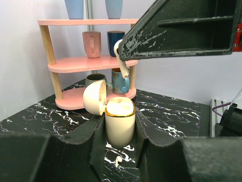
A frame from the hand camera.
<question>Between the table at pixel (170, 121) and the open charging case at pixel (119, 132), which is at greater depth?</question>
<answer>table</answer>
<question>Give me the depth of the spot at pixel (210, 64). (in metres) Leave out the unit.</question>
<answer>0.676</answer>
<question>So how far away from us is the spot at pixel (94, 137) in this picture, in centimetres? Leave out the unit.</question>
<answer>7.8</answer>
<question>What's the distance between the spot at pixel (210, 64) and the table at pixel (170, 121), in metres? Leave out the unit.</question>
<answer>0.340</answer>
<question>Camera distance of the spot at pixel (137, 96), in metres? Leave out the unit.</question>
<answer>0.766</answer>
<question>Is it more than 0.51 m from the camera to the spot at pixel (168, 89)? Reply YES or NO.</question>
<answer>YES</answer>
